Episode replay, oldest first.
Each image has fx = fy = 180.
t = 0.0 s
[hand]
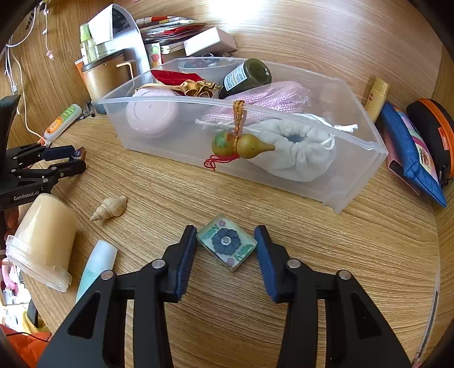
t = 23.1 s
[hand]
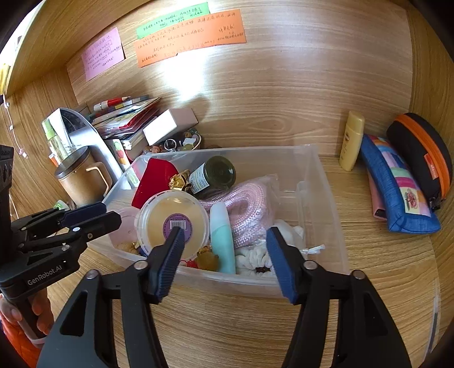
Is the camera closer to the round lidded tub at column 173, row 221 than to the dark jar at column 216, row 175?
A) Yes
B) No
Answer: A) Yes
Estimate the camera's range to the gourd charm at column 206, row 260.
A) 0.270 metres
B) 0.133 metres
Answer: B) 0.133 metres
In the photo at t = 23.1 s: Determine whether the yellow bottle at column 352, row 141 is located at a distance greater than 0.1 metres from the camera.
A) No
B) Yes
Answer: B) Yes
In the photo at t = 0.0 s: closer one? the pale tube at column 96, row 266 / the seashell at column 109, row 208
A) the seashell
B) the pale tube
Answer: B) the pale tube
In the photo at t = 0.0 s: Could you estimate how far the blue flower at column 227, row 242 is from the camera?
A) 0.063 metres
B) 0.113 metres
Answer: B) 0.113 metres
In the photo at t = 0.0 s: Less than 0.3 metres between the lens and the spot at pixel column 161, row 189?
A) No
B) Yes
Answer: B) Yes
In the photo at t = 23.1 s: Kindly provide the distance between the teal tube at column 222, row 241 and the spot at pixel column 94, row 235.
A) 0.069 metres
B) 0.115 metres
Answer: B) 0.115 metres
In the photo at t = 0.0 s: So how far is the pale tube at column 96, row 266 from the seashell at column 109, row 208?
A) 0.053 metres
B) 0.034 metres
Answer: A) 0.053 metres
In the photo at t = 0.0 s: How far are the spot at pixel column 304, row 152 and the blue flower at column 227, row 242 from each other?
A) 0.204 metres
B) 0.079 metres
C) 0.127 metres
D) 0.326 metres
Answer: B) 0.079 metres
